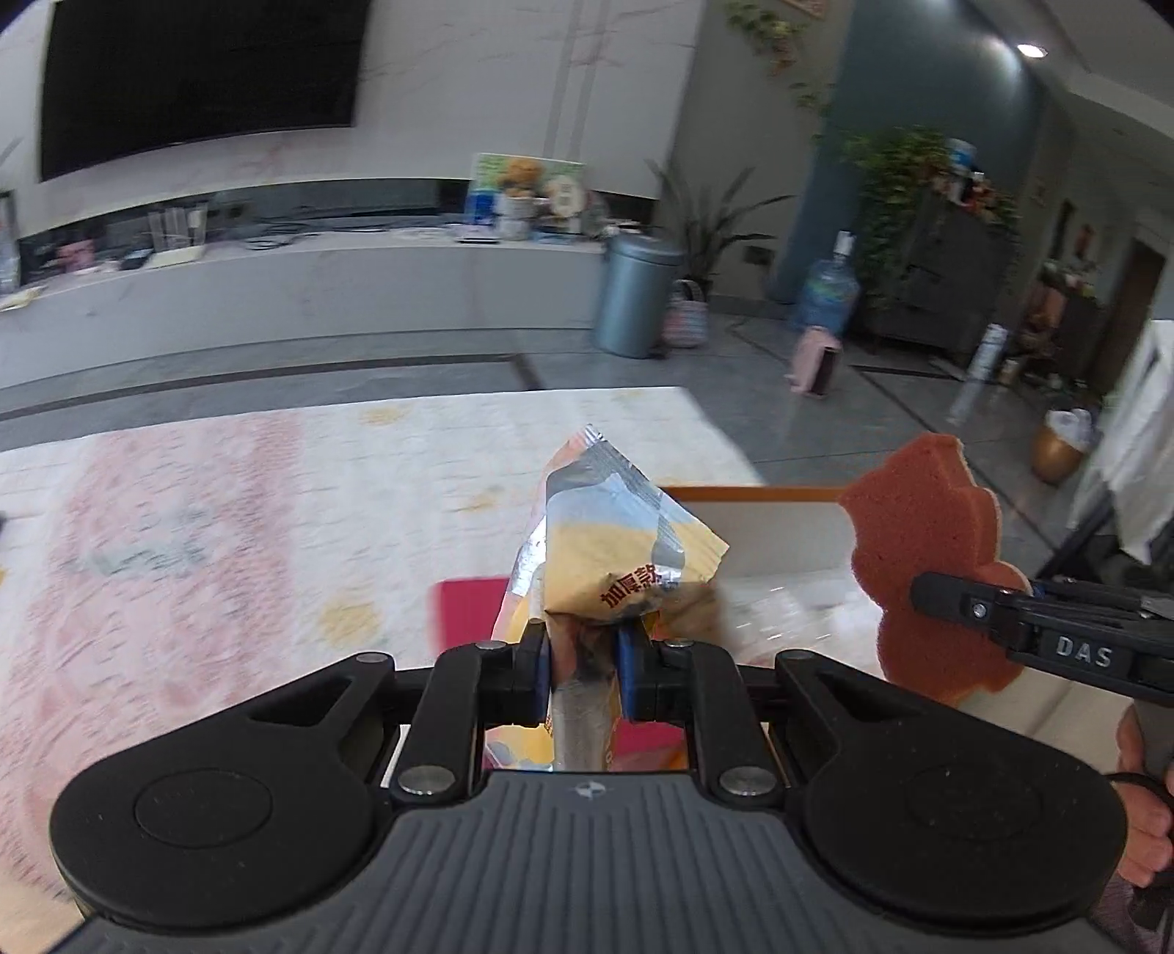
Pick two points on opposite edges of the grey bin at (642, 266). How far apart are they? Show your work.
Real span ≈ 21.9 cm
Opposite edges: (604, 288), (667, 304)
Span in the image = √((667 − 604)² + (304 − 288)²) = 65 px
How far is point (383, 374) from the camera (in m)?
1.487
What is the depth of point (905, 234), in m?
2.119
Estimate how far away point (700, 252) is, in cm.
199.5
